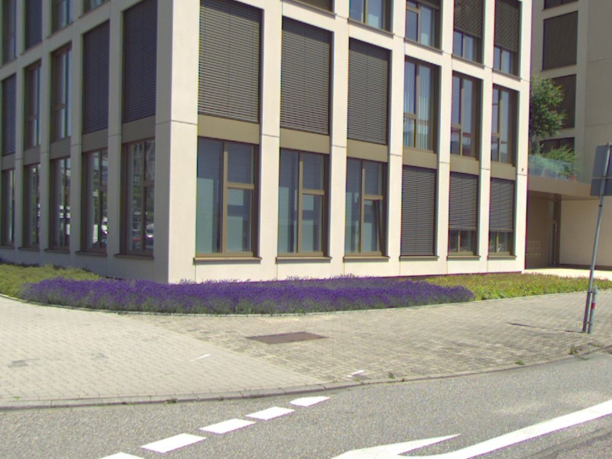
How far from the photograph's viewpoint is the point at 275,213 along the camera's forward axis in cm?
1747

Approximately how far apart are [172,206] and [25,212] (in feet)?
35.8

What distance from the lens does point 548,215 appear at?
120 feet

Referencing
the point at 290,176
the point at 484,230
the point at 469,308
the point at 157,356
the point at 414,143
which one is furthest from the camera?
the point at 484,230

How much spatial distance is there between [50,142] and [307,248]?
9.72m

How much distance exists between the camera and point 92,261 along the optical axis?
1843cm

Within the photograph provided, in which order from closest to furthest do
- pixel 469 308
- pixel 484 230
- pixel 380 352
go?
pixel 380 352, pixel 469 308, pixel 484 230

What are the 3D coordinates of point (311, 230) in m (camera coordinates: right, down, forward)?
(0.15, 0.04, 19.16)

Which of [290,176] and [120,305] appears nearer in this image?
[120,305]

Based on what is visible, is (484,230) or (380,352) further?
(484,230)

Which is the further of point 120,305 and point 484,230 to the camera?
point 484,230

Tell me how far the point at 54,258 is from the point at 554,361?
16286 mm

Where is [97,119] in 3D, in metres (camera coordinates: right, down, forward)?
(-6.25, -3.16, 18.70)

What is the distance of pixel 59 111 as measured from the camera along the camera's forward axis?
21540 mm

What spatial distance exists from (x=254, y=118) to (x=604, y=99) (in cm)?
2649

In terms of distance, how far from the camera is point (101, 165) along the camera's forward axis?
18674 millimetres

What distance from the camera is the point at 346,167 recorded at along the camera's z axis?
63.6 ft

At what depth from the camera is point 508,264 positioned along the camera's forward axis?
25.8 meters

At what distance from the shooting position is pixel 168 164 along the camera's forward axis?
15.3 meters

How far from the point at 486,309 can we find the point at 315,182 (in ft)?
22.8

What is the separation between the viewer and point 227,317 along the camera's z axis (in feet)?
38.2

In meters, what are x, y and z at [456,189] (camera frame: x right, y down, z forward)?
(5.48, -1.41, 23.61)

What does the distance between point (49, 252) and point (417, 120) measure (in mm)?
13287
